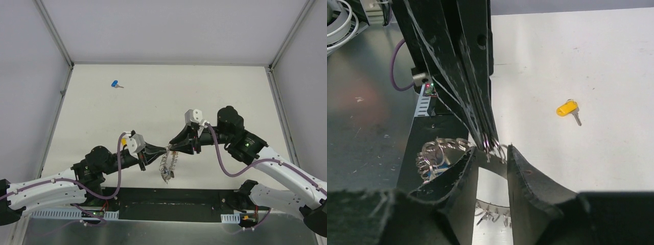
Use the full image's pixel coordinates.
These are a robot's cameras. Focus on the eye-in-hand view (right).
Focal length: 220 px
Depth estimate for the spot at (618, 26), please. Use m. Roughly is fine. Just the number. -> 0.59
Compare the spot at (484, 30) with the grey metal shelf located at (338, 117): which one is closer to the camera? -> spot at (484, 30)
Is the spot at (467, 219) less than 0.05 m out from the lens? Answer yes or no. -> No
how far away is the spot at (375, 91) from the camera in this shot
Use m. Roughly is fine. Just the number. -> 0.54
Let me know the depth of the spot at (488, 92). Use m. Roughly is fine. Just the number. -> 0.17
Give me the depth of the spot at (462, 85). Use m. Roughly is fine. Just the number. -> 0.16
how far apart the spot at (484, 30) and the grey metal shelf located at (338, 117)
Use m. Roughly is fine. Just the number. -> 0.50
